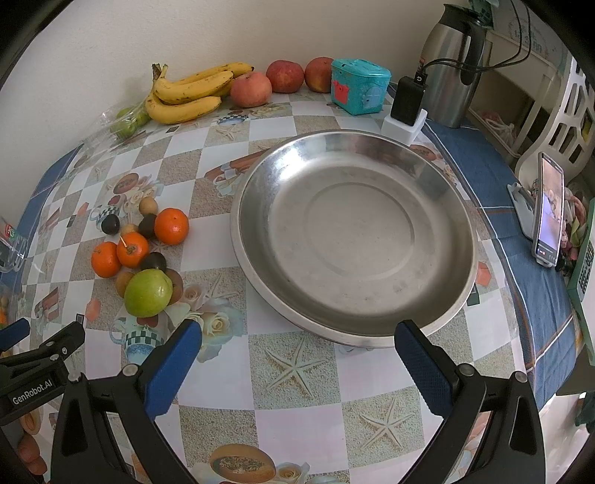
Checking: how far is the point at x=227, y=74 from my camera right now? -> about 0.294m
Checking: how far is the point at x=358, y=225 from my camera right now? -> about 0.215m
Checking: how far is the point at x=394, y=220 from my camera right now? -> about 0.217m
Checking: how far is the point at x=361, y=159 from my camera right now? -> about 0.249m
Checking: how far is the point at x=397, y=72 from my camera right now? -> about 0.372m
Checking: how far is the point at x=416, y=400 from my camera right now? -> about 0.141m
